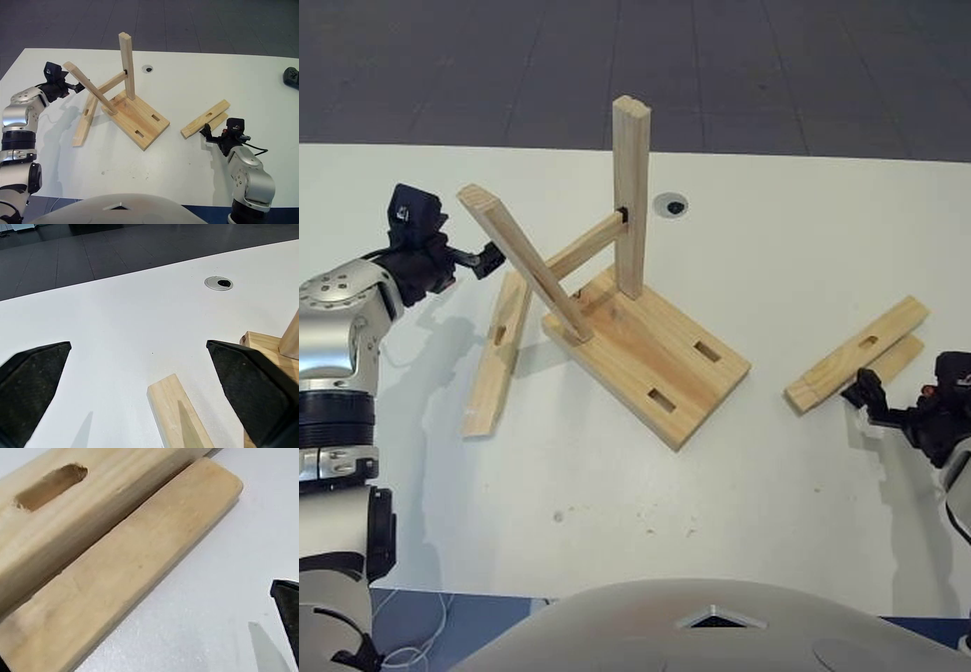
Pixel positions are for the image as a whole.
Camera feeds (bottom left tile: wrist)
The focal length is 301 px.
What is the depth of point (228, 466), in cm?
16.1
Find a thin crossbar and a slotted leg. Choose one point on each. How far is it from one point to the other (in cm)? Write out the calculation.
Thin crossbar: pixel (120, 574), depth ≈ 11.4 cm
Slotted leg: pixel (52, 494), depth ≈ 12.0 cm
Gap across the image ≈ 4.2 cm
Depth gap = 12.0 - 11.4 = 0.6 cm
Total distance = sqrt(gap across the image^2 + depth gap^2) = sqrt(4.2^2 + 0.6^2) = 4.2 cm
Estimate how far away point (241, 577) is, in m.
0.130
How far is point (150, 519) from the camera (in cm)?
12.7
